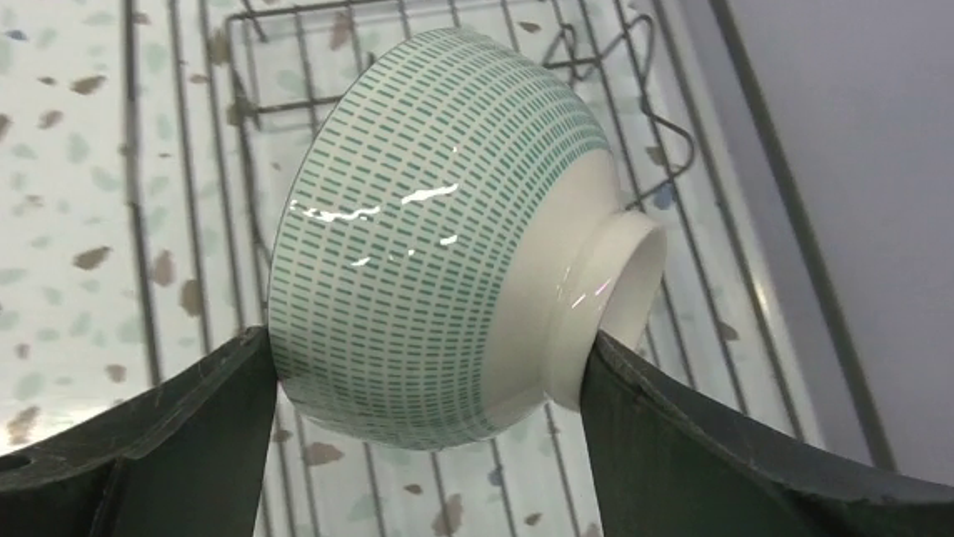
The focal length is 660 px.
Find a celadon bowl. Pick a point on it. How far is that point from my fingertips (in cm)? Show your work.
Where the fingertips would meet: pixel (427, 346), depth ≈ 14.9 cm
Celadon bowl: pixel (459, 244), depth ≈ 12.5 cm
Ahead = object depth - fingertip depth = 12.5 - 14.9 = -2.4 cm
Right of the fingertips ≈ 0.6 cm
Down from the fingertips ≈ -2.2 cm
Distance = √(ahead² + right² + down²) = √((-2.4)² + 0.6² + (-2.2)²) = 3.3 cm
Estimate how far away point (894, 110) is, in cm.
30.7
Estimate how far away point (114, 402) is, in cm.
33.7
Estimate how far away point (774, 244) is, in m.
0.378
